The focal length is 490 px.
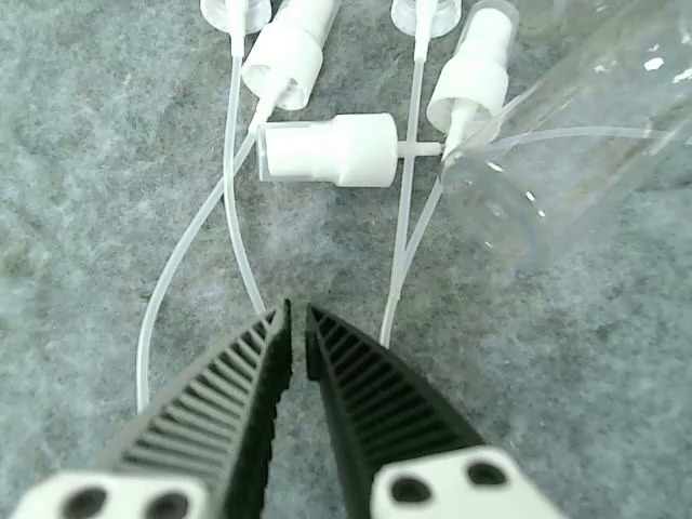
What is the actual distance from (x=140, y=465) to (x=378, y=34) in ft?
0.470

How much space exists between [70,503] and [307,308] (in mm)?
71

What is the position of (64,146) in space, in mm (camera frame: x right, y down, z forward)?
(-88, -36, 154)

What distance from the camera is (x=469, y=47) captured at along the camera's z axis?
0.147 meters

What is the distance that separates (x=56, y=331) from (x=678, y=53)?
0.697ft

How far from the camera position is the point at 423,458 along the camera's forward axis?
0.078 meters

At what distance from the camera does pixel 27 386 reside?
0.139 meters

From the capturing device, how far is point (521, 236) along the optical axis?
0.146m

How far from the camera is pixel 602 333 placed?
0.139 m

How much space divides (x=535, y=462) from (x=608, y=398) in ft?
0.089

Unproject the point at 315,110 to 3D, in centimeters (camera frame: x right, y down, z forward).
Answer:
(-0.9, -4.8, 15.6)

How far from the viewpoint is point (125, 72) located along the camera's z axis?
16.0 cm

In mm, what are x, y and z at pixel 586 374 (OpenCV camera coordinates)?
(68, 32, 137)

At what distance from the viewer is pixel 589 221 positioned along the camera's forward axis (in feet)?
0.481

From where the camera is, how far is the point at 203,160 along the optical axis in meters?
0.153

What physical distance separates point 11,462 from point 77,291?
0.050 metres

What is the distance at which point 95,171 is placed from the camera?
152mm

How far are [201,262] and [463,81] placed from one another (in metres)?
0.093
